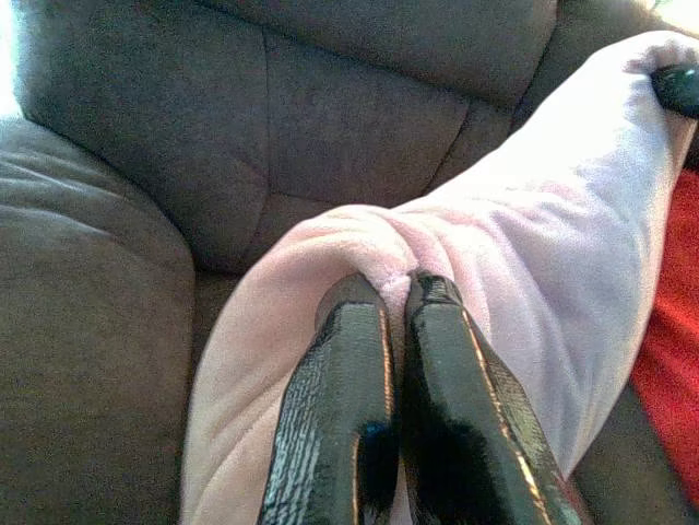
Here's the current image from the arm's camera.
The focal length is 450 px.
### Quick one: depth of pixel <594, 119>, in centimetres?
approx. 27.7 cm

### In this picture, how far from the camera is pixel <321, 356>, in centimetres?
approx. 6.6 cm

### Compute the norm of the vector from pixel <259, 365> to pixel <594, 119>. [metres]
approx. 0.265 m

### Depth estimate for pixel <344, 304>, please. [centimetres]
approx. 7.6 cm

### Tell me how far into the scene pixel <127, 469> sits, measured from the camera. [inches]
approx. 11.7 in

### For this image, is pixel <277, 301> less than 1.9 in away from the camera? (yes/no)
no

